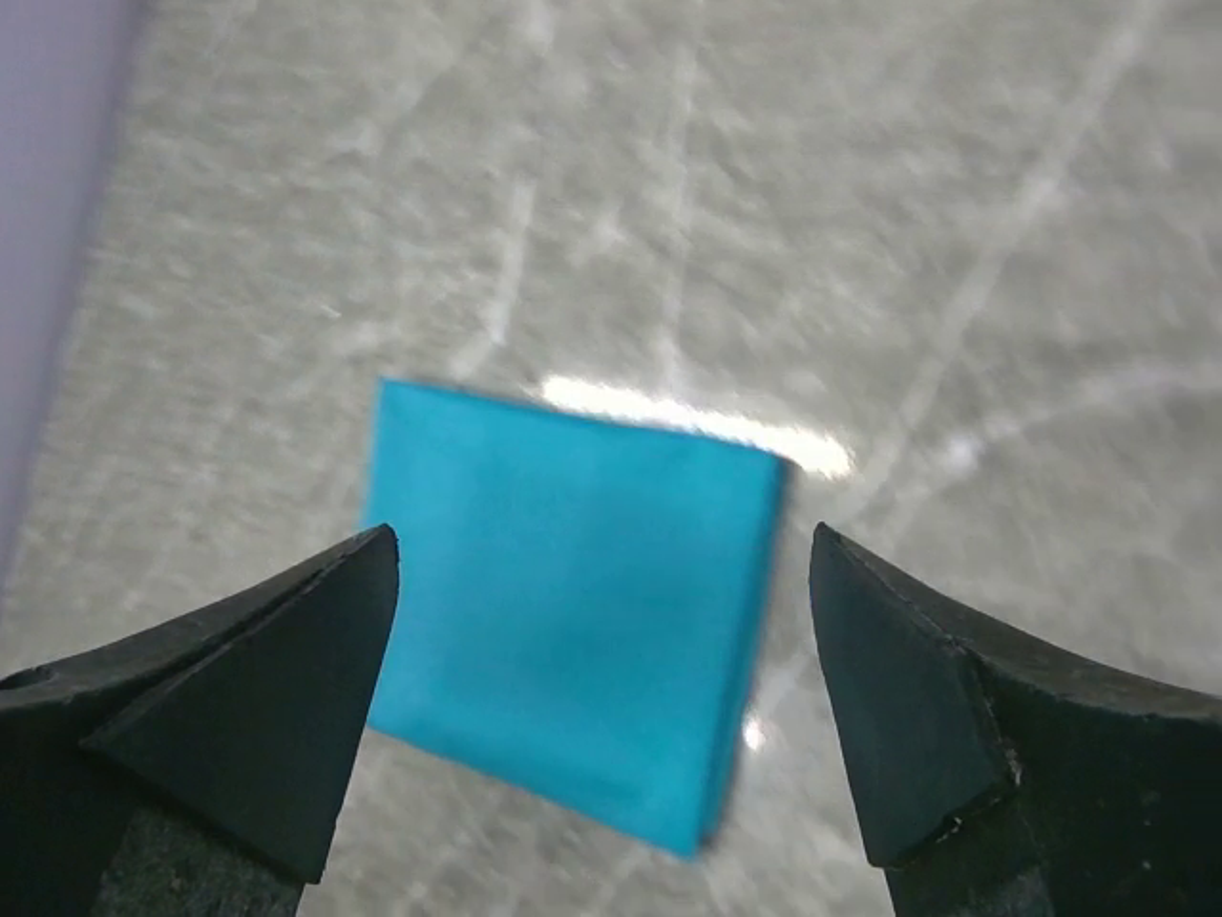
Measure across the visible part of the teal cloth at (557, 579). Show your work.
Real span ≈ 19.8 cm
Endpoints: (520, 786), (587, 420)
Apparent span = √((587 − 520)² + (786 − 420)²) = 372 px
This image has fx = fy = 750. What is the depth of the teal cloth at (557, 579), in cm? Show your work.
Distance from the camera = focal length × real span / apparent span = 750 × 19.8 / 372 = 39.9 cm
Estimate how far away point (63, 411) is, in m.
0.660
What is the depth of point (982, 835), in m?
0.077
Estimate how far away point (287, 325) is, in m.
0.537
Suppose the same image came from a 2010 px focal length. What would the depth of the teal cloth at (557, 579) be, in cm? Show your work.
Distance from the camera = focal length × real span / apparent span = 2010 × 19.8 / 372 = 107.0 cm
